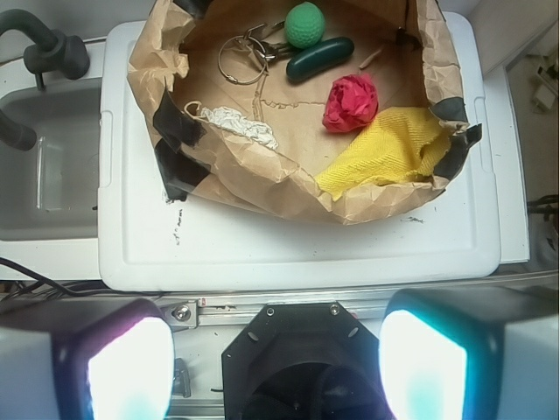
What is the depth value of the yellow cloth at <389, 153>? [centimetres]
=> 26.6 centimetres.
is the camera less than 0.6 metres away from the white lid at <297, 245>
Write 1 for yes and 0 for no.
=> 1
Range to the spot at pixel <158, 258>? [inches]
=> 11.2 inches.
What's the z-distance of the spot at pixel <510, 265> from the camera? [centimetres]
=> 28.8 centimetres.
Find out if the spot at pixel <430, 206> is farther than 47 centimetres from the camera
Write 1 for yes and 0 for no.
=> 0
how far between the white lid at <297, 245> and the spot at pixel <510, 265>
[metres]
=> 0.231 metres.
